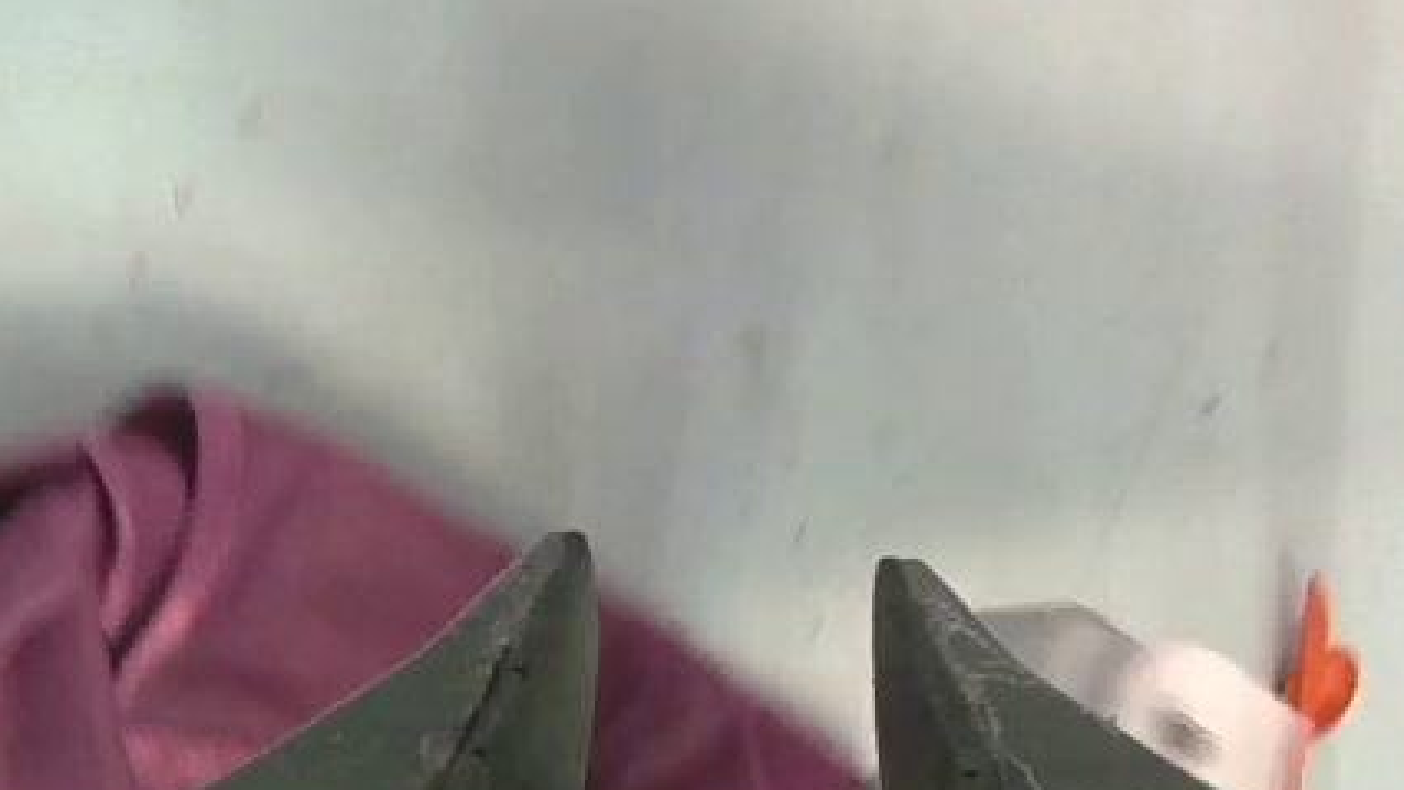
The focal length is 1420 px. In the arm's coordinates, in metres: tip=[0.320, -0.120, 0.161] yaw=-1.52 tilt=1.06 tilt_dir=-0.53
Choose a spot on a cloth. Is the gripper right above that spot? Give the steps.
Cloth: at (173, 576)
Where the gripper would land: (188, 485)
Offset right in the image ≈ -0.002 m
Offset up in the image ≈ -0.016 m
Image right, in the arm's axes = (cos(yaw), sin(yaw)) = (cos(-1.52), sin(-1.52)) = (0.051, -0.999)
Image up, in the arm's axes = (-sin(yaw), cos(yaw)) = (0.999, 0.051)
Move = offset right * image right + offset up * image up = -0.002 * (0.051, -0.999) + (-0.016) * (0.999, 0.051) = (-0.016, 0.001) m
Target = tip + move = (0.320, -0.120) + (-0.016, 0.001) = (0.304, -0.119) m
Distance to move = sqrt((-0.016)^2 + 0.001^2) = 0.016 m
Lined up (within 0.02 m)? 0.016 < 0.02, so yes
